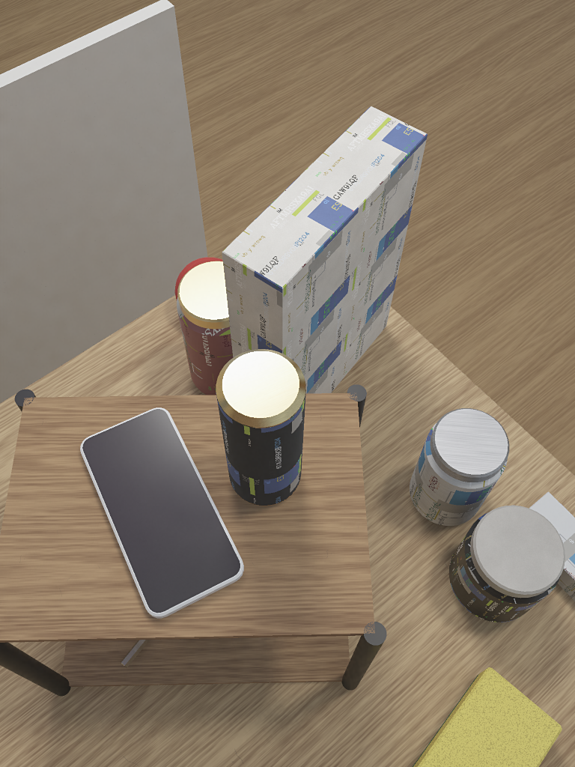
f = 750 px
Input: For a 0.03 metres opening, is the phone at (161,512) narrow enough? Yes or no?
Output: no
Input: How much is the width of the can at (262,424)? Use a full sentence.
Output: The real-world width of the can at (262,424) is close to 0.050 metres.
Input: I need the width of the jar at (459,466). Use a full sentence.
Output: A gripper closing on the jar at (459,466) needs an opening of about 0.070 metres.
